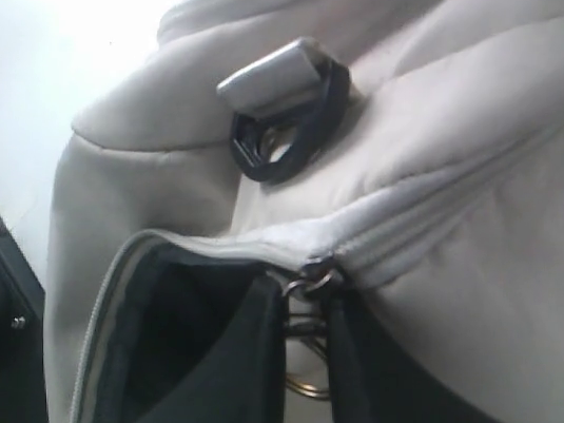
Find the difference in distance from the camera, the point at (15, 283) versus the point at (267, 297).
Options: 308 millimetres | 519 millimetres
308 millimetres
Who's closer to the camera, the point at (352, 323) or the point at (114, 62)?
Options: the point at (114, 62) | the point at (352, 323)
the point at (352, 323)
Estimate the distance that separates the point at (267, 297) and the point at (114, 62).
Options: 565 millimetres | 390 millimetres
390 millimetres
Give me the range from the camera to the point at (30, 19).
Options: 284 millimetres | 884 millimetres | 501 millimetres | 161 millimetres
501 millimetres
